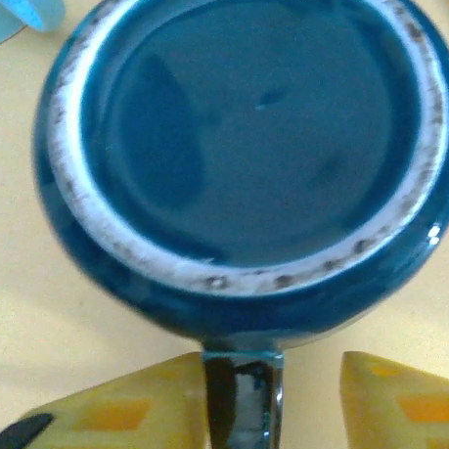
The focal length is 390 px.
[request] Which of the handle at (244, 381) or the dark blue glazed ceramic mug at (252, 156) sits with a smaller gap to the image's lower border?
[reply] the handle
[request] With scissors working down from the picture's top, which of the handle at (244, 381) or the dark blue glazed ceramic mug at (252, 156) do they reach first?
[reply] the dark blue glazed ceramic mug
